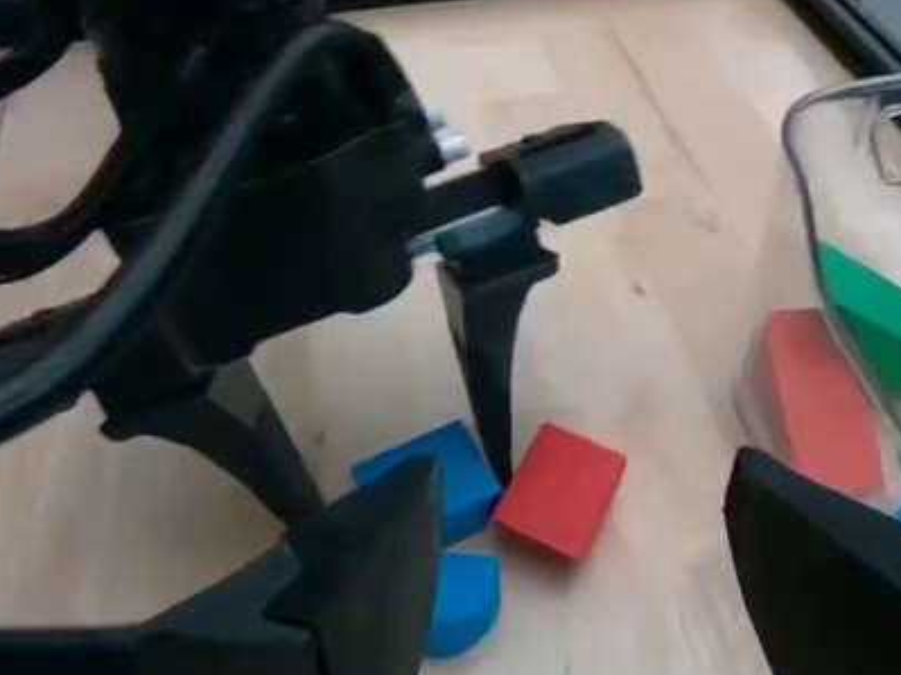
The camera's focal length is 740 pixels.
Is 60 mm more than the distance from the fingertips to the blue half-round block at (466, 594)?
No.
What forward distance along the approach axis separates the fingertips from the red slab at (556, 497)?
The red slab at (556, 497) is 3.8 in ahead.
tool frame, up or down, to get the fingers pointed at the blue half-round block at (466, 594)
The gripper should go down.
